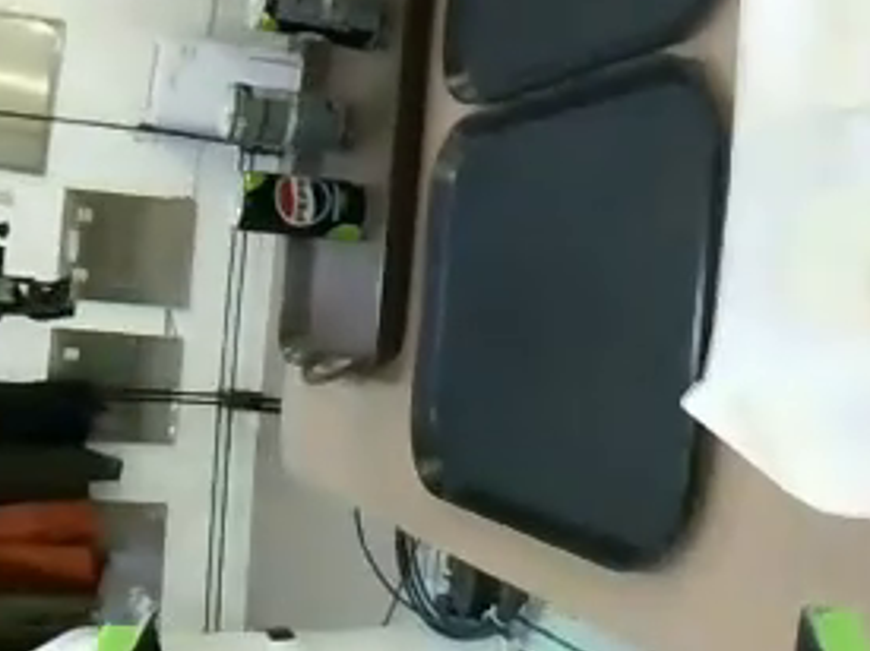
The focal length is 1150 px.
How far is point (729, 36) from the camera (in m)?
0.517
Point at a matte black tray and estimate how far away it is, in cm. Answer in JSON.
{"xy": [574, 200], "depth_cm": 64.0}
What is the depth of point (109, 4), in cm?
415.2
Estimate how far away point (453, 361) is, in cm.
78.6
